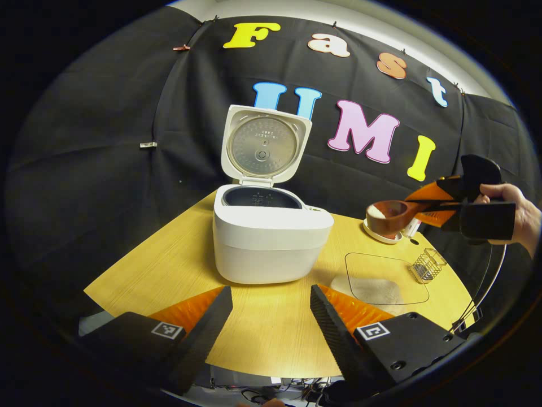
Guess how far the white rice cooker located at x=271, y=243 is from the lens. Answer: The depth is 291 mm.
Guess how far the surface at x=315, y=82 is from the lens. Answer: The depth is 690 mm.
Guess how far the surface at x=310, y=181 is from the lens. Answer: The depth is 885 mm.
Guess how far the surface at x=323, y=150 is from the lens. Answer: The depth is 827 mm.
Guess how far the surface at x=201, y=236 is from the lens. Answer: The depth is 511 mm.
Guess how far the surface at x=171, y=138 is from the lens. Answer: The depth is 798 mm.
